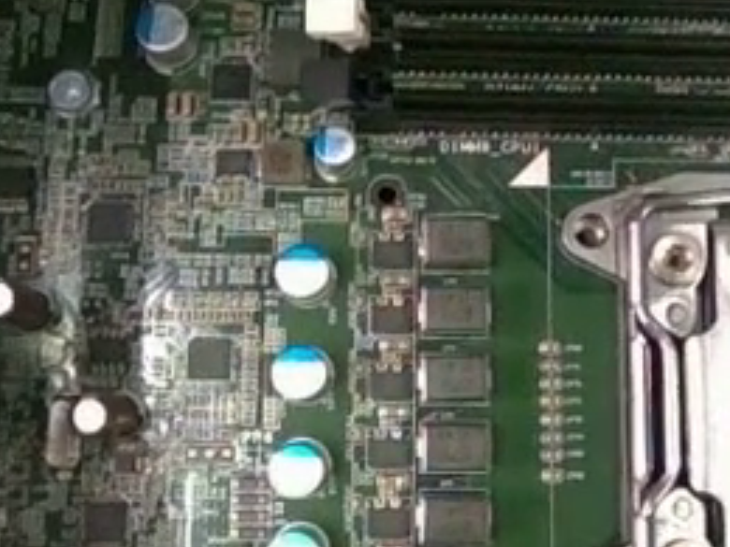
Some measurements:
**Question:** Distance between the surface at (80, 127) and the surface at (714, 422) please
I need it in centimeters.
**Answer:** 10.8 cm.

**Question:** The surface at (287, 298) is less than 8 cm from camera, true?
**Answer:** No.

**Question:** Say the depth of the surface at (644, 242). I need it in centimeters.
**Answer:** 17.1 cm.

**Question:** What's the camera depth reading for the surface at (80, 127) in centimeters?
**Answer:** 18.1 cm.

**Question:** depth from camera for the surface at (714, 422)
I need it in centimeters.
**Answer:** 16.5 cm.

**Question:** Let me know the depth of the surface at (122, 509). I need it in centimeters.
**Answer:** 17.2 cm.

